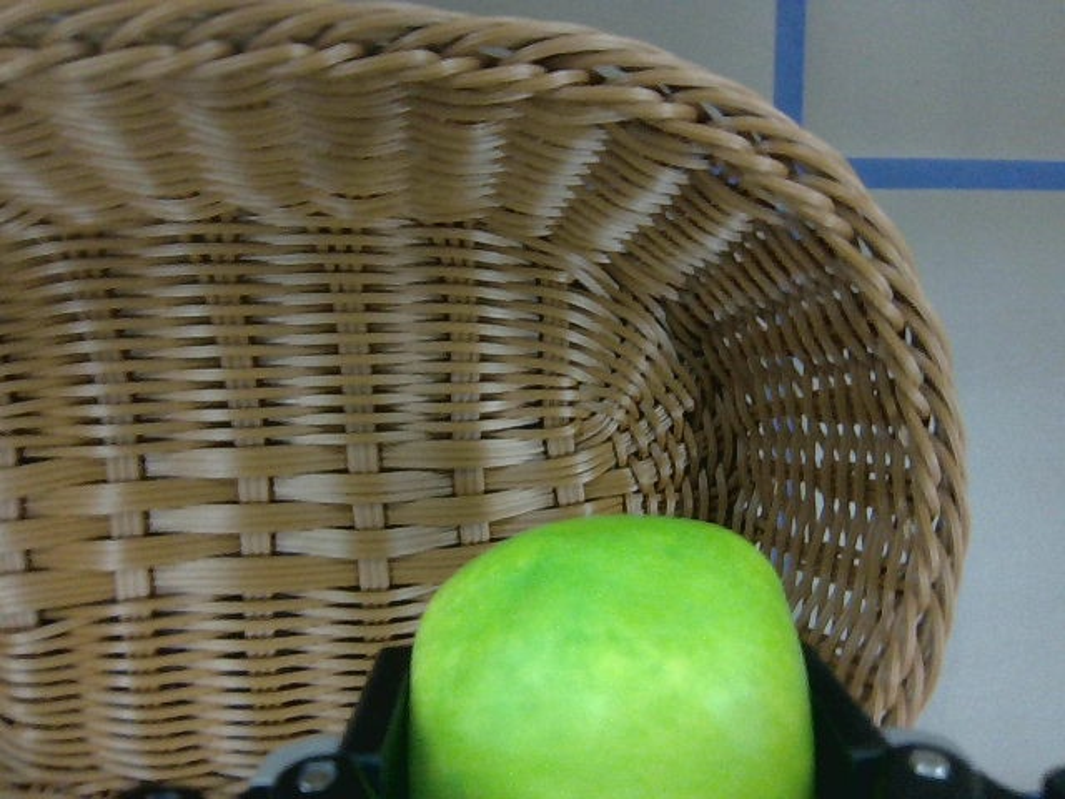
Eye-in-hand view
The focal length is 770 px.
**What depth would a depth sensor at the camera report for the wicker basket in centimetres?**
Around 22 centimetres

